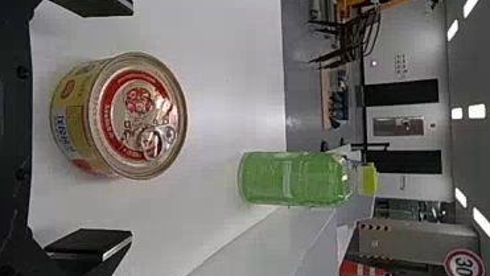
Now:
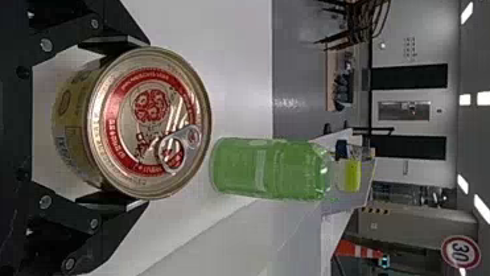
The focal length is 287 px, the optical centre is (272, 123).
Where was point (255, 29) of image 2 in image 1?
[270, 54]
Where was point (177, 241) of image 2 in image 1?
[215, 246]
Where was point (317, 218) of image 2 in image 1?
[334, 226]
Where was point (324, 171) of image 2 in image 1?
[344, 178]
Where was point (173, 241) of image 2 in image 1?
[212, 245]
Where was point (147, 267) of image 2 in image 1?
[193, 268]
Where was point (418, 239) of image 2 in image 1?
[419, 256]
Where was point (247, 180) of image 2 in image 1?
[275, 188]
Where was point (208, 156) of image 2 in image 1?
[236, 169]
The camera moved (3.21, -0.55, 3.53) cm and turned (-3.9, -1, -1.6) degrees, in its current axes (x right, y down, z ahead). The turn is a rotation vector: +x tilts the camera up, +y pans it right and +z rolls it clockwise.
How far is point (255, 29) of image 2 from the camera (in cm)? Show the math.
In image 1: (270, 54)
Lens distortion: small
With the camera's turn undone = (270, 54) rotated by (3.9, 1, 1.6) degrees = (277, 33)
Disparity in x = 277 − 255 = 22 px
Pixels from centre = 277 − 272 = 5 px
Depth = (focal length × move right − pixels from centre × move ahead) / disparity = (287 × 3.21 − 5 × 3.53) / 22 = (921.27 − 17.65) / 22 = 903.62 / 22 = 41.1 cm
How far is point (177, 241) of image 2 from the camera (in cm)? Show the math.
In image 1: (215, 246)
Lens distortion: small
With the camera's turn undone = (215, 246) rotated by (3.9, 1, 1.6) degrees = (219, 222)
Disparity in x = 219 − 177 = 42 px
Pixels from centre = 219 − 272 = -53 px
Depth = (focal length × move right − pixels from centre × move ahead) / disparity = (287 × 3.21 − (-53) × 3.53) / 42 = (921.27 − (-187.09)) / 42 = 1108.36 / 42 = 26.4 cm
